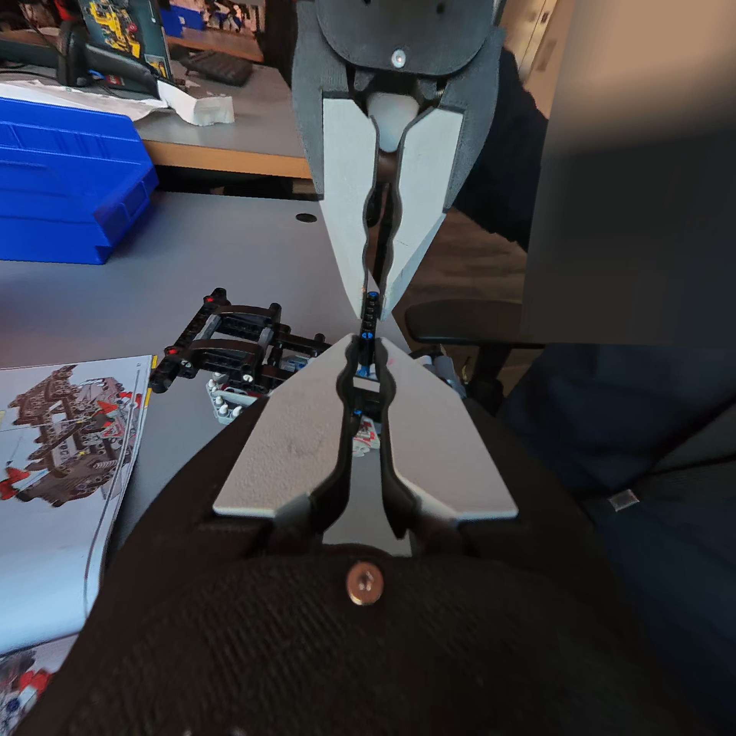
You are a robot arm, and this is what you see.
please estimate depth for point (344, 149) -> 14.4 centimeters
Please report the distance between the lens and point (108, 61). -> 57.3 centimeters
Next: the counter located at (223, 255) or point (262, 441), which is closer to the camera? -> Point (262, 441)
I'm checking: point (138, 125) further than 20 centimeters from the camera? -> Yes
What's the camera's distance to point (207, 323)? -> 18.3 centimeters
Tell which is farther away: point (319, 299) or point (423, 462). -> Point (319, 299)
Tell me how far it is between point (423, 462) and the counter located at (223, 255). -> 41.9 centimeters
